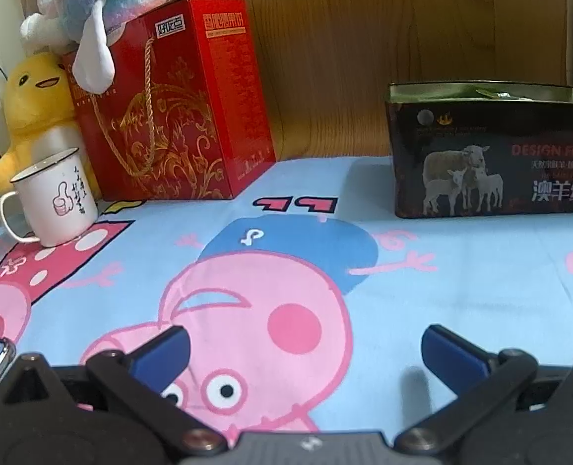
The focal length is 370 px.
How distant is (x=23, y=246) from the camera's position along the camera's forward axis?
0.359m

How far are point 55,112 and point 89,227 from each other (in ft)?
0.476

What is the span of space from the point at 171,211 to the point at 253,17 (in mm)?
240

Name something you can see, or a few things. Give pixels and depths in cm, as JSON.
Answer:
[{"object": "red gift box", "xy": [172, 100], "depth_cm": 32.1}, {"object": "wooden panel", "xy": [351, 2], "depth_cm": 33.6}, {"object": "dark open-topped box", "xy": [509, 149], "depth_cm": 20.9}, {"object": "white mug", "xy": [53, 204], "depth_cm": 32.2}, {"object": "yellow duck toy", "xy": [34, 105], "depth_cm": 32.9}]

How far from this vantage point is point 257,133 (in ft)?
1.241

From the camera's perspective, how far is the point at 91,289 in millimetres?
253

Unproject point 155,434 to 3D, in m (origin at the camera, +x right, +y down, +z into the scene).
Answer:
(-0.026, 0.039, 0.062)

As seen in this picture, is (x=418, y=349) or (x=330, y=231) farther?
(x=330, y=231)

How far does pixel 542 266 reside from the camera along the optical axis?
6.94 inches

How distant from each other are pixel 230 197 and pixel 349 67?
0.193m

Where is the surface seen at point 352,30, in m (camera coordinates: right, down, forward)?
(0.067, -0.217, 0.354)

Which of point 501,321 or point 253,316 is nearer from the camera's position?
point 501,321

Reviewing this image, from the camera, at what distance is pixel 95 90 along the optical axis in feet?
1.034

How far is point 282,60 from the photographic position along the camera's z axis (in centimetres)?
39.5

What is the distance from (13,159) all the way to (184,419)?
0.429 meters

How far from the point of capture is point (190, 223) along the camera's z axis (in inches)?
12.29

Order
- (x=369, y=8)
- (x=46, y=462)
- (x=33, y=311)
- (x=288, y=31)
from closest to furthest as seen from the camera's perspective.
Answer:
1. (x=46, y=462)
2. (x=33, y=311)
3. (x=369, y=8)
4. (x=288, y=31)

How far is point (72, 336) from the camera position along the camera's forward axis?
207mm
